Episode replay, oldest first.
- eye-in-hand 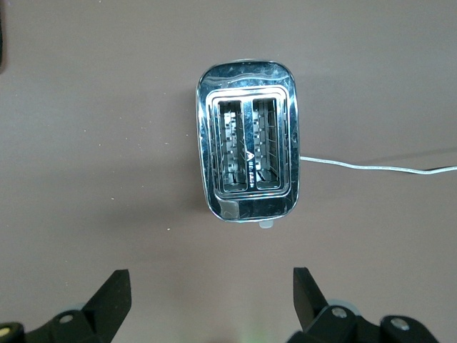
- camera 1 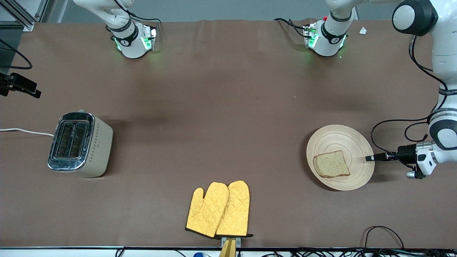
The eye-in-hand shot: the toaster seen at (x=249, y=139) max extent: 246 millimetres
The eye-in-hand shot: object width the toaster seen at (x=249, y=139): 153 millimetres
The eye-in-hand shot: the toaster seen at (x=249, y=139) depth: 420 millimetres
